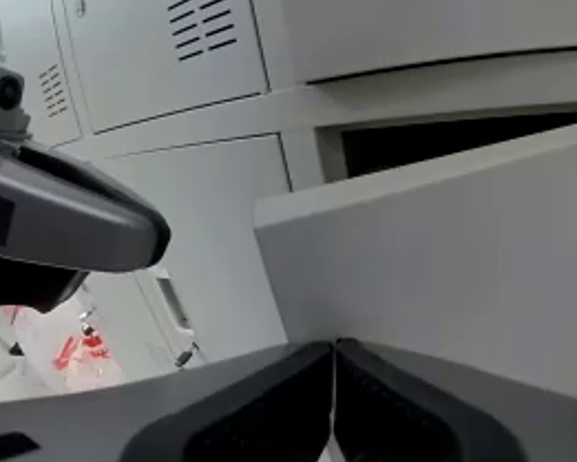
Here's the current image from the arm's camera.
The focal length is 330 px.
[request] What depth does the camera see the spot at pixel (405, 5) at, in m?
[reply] Approx. 0.146 metres.
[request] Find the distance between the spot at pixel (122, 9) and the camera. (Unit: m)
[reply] Approx. 0.263 metres.
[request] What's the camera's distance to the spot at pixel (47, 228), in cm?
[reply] Approx. 11.6 centimetres.
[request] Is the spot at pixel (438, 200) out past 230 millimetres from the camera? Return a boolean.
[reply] False
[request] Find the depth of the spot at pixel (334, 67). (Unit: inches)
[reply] Approx. 7.1 inches.
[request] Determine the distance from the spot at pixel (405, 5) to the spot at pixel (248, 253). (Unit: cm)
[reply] Approx. 24.5 centimetres.
